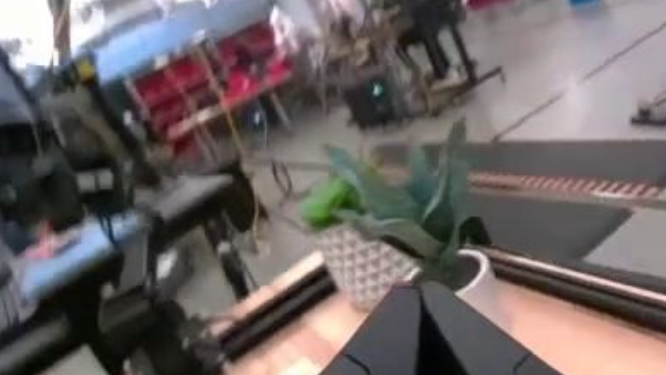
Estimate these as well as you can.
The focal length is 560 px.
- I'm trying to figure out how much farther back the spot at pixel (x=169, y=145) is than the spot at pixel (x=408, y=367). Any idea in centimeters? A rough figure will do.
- approximately 504 centimeters
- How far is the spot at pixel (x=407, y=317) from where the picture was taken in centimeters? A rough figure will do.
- approximately 9 centimeters
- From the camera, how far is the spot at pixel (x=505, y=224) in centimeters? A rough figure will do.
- approximately 239 centimeters
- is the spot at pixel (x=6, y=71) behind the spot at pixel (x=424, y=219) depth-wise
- yes
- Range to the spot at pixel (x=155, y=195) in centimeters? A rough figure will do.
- approximately 140 centimeters
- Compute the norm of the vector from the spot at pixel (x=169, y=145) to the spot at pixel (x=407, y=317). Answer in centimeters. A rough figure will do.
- approximately 525 centimeters
